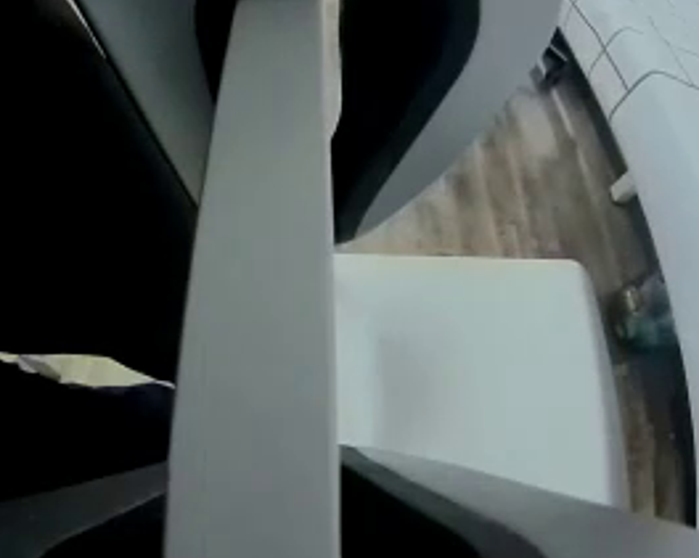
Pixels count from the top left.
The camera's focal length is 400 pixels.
Input: point (176, 54) or point (589, 120) nearer to camera
Output: point (176, 54)
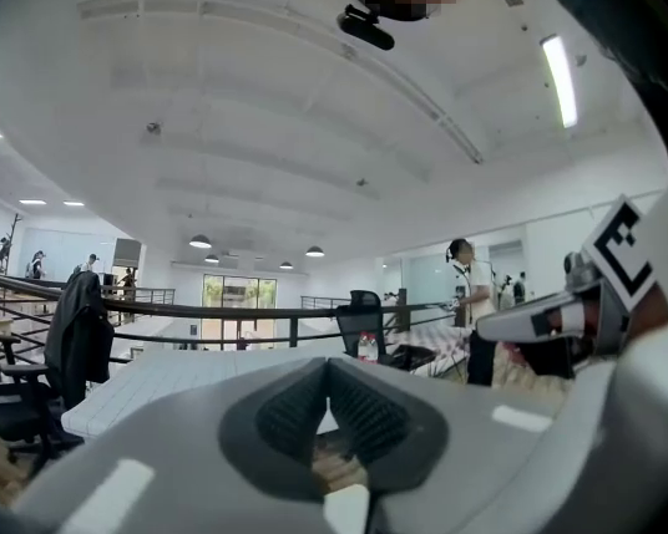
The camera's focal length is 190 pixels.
Input: point (426, 161) or point (305, 224) nearer to camera
Output: point (426, 161)
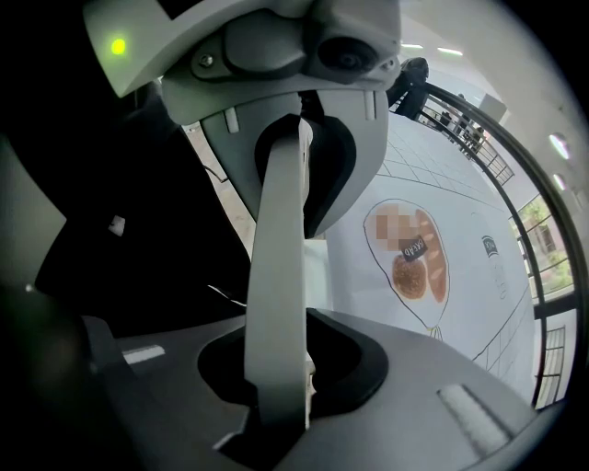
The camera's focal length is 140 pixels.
Input: point (253, 194) or point (387, 282) nearer to camera
Output: point (253, 194)
